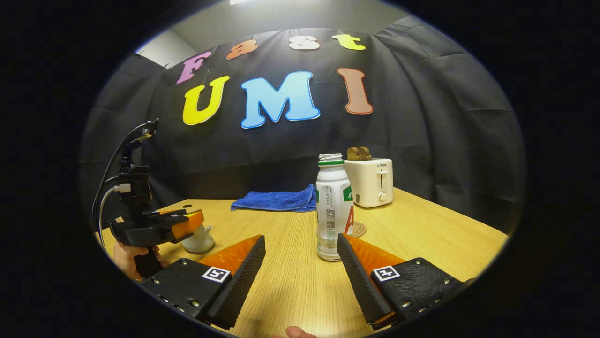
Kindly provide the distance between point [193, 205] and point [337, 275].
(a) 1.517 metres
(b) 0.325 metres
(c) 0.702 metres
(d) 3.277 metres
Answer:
(c) 0.702 metres
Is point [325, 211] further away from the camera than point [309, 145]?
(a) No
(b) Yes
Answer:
(a) No
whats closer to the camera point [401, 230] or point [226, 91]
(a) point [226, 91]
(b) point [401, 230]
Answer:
(b) point [401, 230]
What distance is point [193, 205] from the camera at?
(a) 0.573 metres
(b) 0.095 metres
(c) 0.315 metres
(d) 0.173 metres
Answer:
(a) 0.573 metres
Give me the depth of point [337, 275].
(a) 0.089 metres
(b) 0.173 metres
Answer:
(b) 0.173 metres
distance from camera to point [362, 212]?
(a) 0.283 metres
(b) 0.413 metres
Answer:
(b) 0.413 metres
